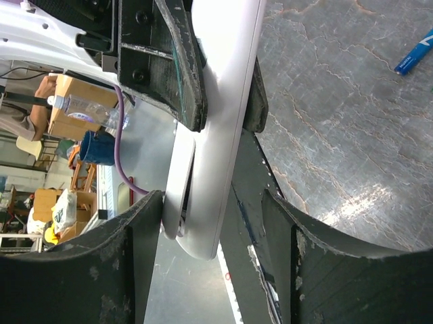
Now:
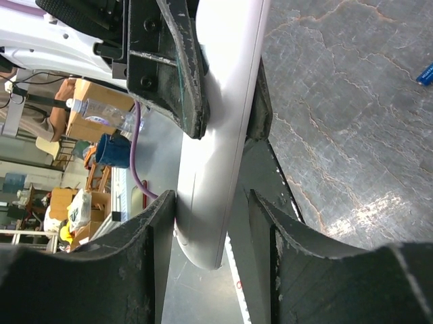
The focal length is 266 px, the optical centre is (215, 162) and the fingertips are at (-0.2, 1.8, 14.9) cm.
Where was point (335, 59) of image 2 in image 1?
[318, 50]
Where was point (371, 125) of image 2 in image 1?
[352, 115]
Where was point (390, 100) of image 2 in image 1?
[370, 89]
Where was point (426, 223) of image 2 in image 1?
[405, 207]
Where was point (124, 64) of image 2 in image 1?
[115, 57]
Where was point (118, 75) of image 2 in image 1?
[108, 68]
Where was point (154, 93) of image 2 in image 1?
[147, 87]
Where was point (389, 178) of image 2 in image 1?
[370, 165]
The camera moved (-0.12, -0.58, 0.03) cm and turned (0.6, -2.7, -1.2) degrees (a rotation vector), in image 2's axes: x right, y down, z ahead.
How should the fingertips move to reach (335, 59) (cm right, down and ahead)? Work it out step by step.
In image 1: (318, 50)
Lens distortion: small
Without the rotation = (318, 50) rotated by (-0.6, 2.7, 1.2) degrees = (335, 53)
Disparity in y = 53 − 59 = -6 px, too small to triangulate
Estimated depth ≈ 30.6 cm
Right of the camera ≈ 14.1 cm
Down from the camera ≈ -12.1 cm
From the fingertips = (right, down, depth) − fingertips = (14.1, -12.1, 30.6) − (-0.2, 1.8, 14.9) = (14.3, -13.9, 15.7) cm
If I closed now, would that point be between the fingertips? no
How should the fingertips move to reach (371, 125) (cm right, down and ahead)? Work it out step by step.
In image 1: (352, 115)
Lens distortion: small
Without the rotation = (352, 115) rotated by (-0.6, 2.7, 1.2) degrees = (369, 120)
Disparity in y = 120 − 125 = -5 px, too small to triangulate
Estimated depth ≈ 25.7 cm
Right of the camera ≈ 15.3 cm
Down from the camera ≈ -3.6 cm
From the fingertips = (right, down, depth) − fingertips = (15.3, -3.6, 25.7) − (-0.2, 1.8, 14.9) = (15.5, -5.4, 10.8) cm
If I closed now, would that point be between the fingertips? no
